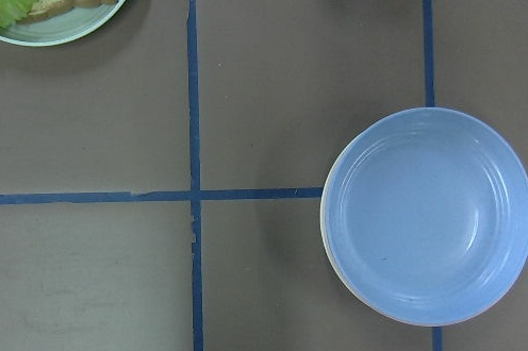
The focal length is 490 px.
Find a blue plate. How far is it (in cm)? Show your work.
Pixel: (427, 216)
Edges: (426, 109), (426, 324)
Size in the image = 324 - 109 = 215 px
True size: about 20.4 cm
Distance = focal length * true size / size in the image = 490 * 20.4 / 215 = 46.5 cm
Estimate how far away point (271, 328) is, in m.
0.495
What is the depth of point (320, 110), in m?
0.503
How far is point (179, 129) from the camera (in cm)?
49.8
